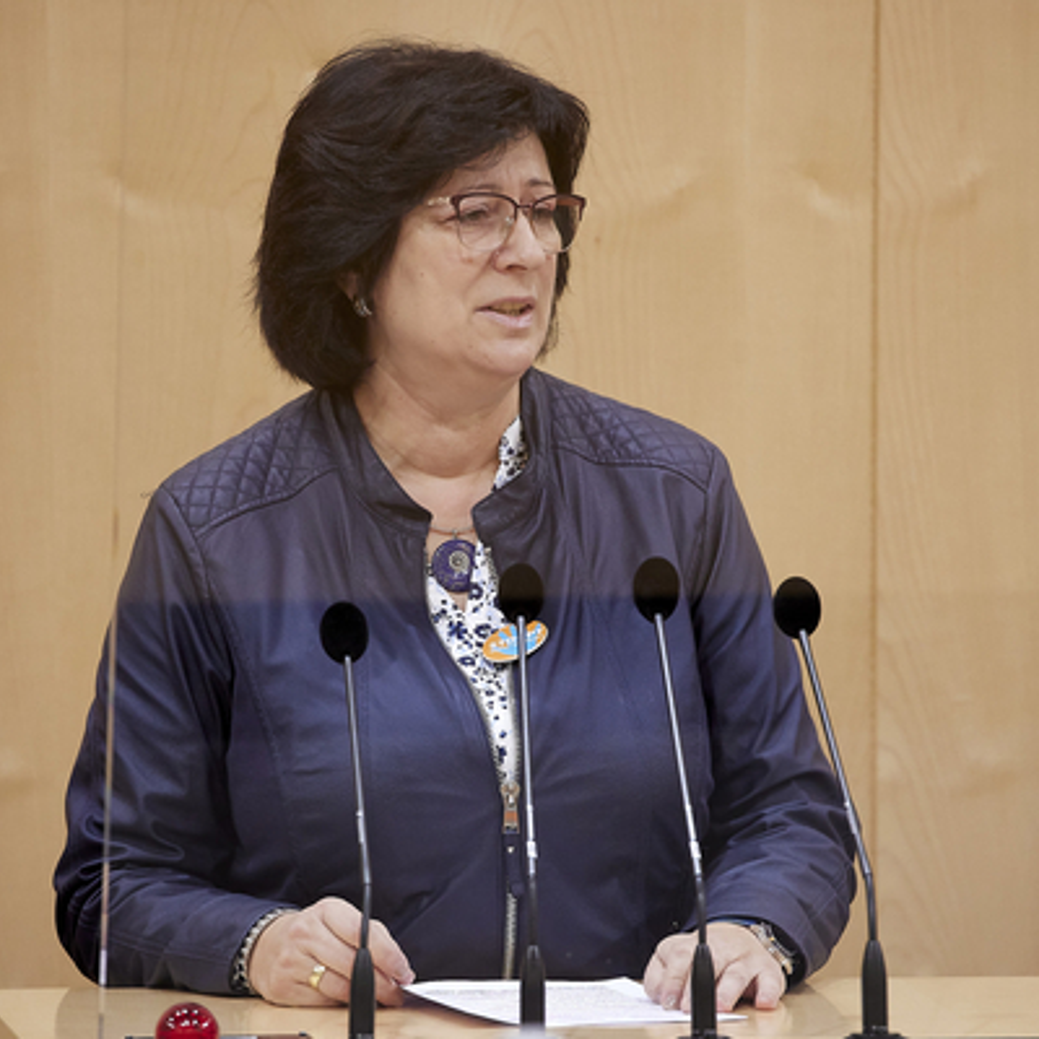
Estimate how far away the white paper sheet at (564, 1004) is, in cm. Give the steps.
Endpoints: (407, 987), (688, 1021)
Physical span ≈ 20.2 cm
Span in pixels = √((688 - 407)² + (1021 - 987)²) = 283 px
Focal length ≈ 9080 px
Distance from the camera = focal length · physical span / span in pixels = 9080 · 20.2 / 283 = 648.1 cm
